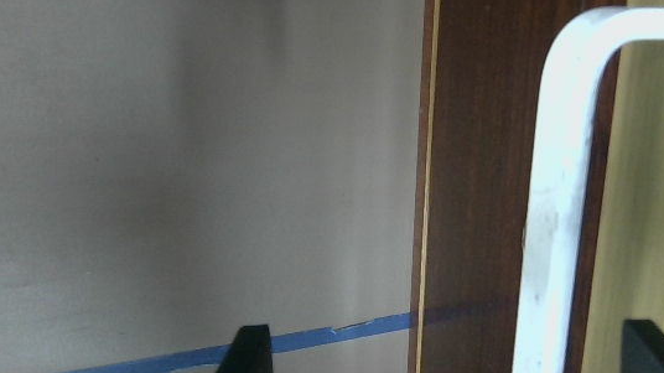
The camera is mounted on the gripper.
Tell the distance of the fingers tips to the brass plate seen at (654,202).
Answer: roughly 0.069 metres
